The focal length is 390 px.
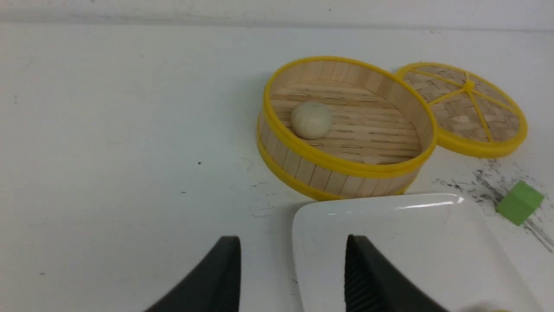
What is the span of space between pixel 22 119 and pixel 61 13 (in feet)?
0.81

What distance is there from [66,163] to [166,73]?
205 millimetres

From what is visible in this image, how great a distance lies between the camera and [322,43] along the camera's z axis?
2.359ft

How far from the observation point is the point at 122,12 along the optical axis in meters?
0.65

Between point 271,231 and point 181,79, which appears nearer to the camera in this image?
point 271,231

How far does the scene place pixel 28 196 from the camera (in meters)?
0.40

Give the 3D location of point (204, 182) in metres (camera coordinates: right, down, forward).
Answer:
(-0.086, 0.025, 0.448)

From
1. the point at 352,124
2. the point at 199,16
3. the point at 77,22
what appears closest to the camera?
the point at 352,124

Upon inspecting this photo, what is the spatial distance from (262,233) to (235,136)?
5.92 inches

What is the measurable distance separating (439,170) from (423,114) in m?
0.08

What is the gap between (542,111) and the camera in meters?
0.70

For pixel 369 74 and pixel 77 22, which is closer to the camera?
pixel 369 74

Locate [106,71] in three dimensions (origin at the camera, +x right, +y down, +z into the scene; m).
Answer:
(-0.244, -0.126, 0.554)

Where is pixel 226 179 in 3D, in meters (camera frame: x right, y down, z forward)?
(-0.062, 0.022, 0.458)

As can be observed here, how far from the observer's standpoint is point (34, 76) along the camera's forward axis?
52.1 centimetres

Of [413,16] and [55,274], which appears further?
[413,16]

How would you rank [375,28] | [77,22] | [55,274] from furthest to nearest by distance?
[375,28] > [77,22] > [55,274]

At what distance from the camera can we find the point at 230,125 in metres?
0.53

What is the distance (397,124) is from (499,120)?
0.599ft

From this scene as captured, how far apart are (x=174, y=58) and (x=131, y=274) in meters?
0.36

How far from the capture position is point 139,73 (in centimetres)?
56.4

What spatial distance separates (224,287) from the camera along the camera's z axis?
9.2cm

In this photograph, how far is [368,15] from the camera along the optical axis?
783 millimetres
